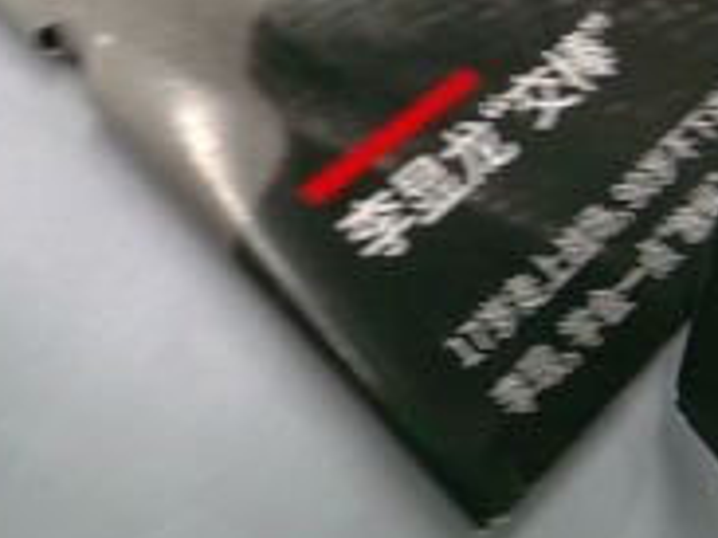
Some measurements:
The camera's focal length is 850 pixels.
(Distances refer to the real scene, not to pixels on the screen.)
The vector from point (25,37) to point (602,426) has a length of 10.4 cm.
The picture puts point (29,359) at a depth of 11.5 cm.
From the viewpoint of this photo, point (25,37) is 12.8 cm away.
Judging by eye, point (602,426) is 12.7 cm from the camera.
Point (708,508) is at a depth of 12.7 cm.
